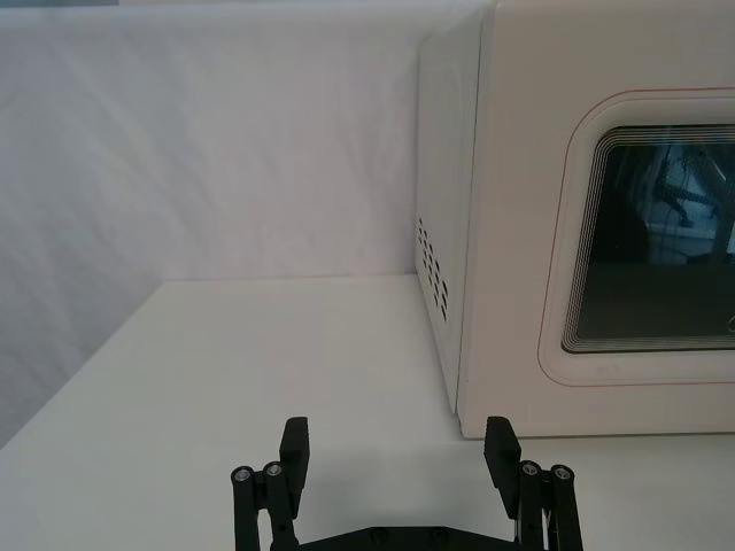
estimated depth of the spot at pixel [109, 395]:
13.7in
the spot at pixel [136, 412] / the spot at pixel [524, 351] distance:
10.8in
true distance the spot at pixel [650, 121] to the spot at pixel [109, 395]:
15.5in
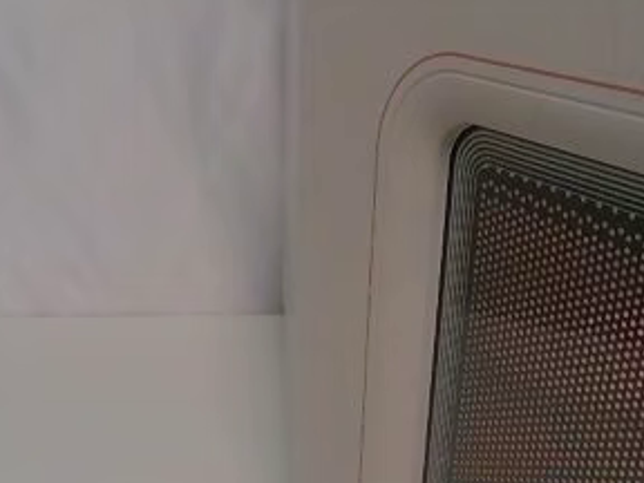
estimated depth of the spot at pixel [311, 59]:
9.3in
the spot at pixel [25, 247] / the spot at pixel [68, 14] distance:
5.7in
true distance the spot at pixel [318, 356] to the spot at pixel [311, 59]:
3.3in
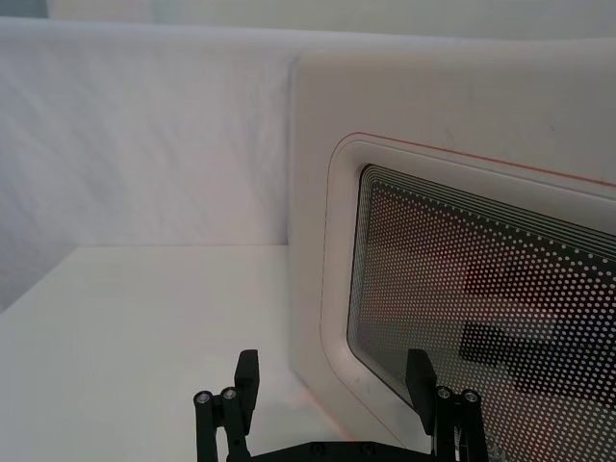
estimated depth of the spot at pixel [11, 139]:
18.8in
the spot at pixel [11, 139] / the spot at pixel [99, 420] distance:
15.4in
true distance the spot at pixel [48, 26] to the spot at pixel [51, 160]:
6.2in
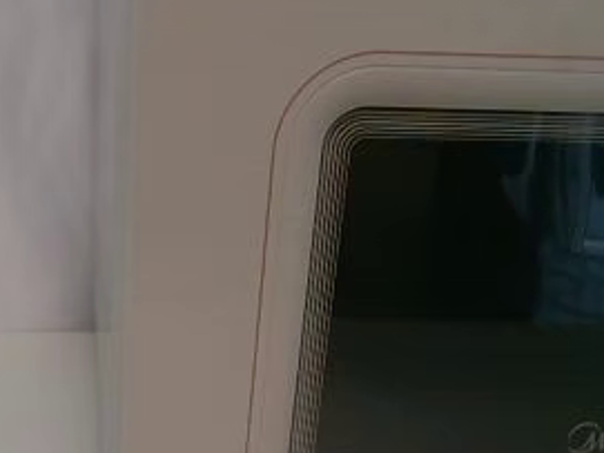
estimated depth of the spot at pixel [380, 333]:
11.0in
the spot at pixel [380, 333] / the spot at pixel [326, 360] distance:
0.7in
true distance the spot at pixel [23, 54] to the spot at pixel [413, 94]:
12.4in
